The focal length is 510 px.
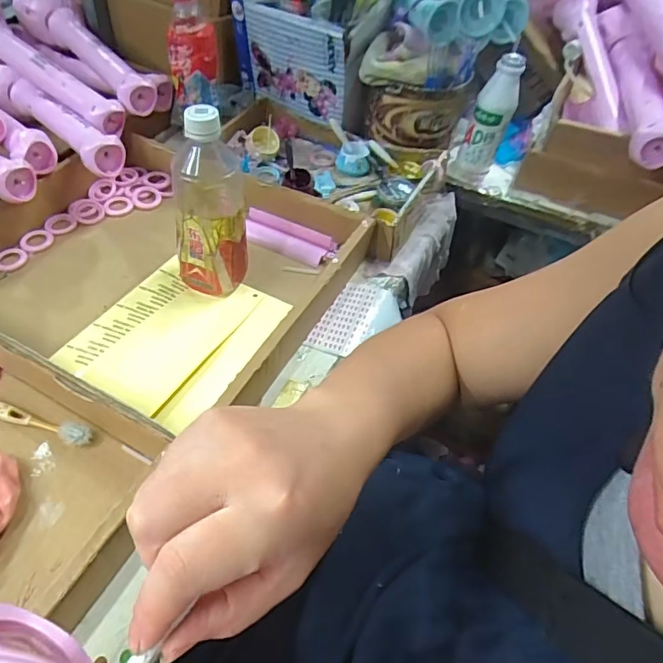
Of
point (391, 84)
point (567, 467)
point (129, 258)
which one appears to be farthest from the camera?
point (391, 84)

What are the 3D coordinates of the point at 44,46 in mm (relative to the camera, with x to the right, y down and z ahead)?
(-431, -426, 730)

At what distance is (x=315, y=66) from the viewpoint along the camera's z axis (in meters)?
0.692

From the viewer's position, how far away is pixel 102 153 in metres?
0.551

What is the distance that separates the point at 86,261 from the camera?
0.562 metres

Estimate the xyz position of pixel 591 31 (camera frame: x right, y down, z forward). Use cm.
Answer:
(35.8, -41.9, 77.8)

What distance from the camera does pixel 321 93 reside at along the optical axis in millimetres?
719

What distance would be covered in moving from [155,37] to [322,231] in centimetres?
47.3

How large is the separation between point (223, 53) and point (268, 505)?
28.41 inches

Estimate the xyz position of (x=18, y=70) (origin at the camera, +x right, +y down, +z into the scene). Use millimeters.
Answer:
(-421, -350, 649)

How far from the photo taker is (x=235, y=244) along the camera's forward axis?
1.669 ft

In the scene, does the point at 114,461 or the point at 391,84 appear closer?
the point at 114,461

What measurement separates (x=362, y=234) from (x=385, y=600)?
0.359m

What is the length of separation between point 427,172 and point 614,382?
18.71 inches

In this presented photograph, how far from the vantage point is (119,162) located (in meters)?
0.573

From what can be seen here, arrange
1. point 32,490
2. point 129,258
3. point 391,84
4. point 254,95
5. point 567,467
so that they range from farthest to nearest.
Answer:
point 254,95 → point 391,84 → point 129,258 → point 32,490 → point 567,467

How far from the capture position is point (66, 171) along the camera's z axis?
0.606 metres

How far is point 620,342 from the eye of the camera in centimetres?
25.5

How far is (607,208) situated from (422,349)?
0.493 metres

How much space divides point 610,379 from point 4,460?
16.53 inches

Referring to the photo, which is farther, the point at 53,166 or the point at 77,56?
the point at 77,56

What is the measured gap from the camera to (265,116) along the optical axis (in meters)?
0.784

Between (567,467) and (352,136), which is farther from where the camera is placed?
(352,136)
